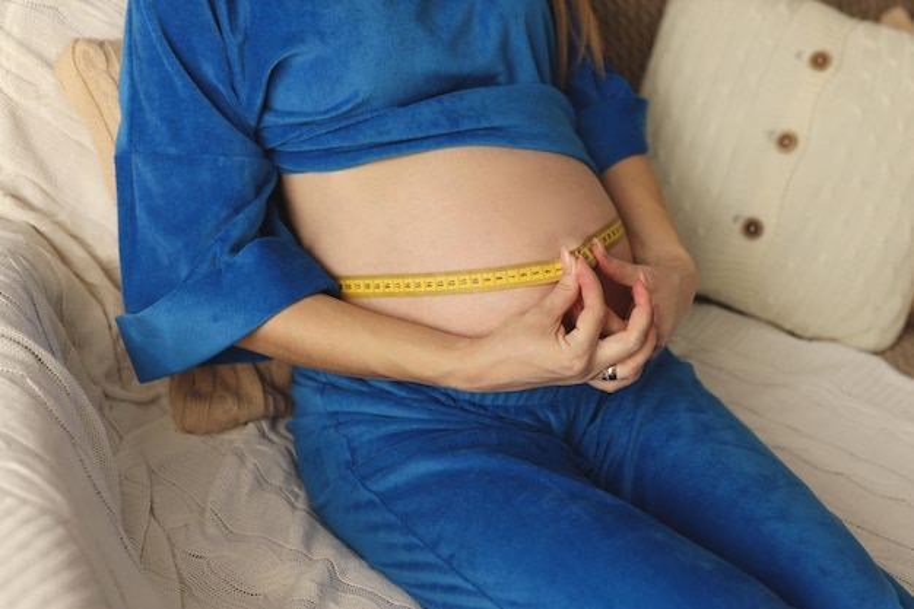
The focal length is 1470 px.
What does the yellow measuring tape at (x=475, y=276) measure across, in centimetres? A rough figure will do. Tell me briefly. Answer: In reality, the yellow measuring tape at (x=475, y=276) is 2 centimetres wide.
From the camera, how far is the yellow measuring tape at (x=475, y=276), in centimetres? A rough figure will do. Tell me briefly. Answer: From the lens, the yellow measuring tape at (x=475, y=276) is about 129 centimetres away.
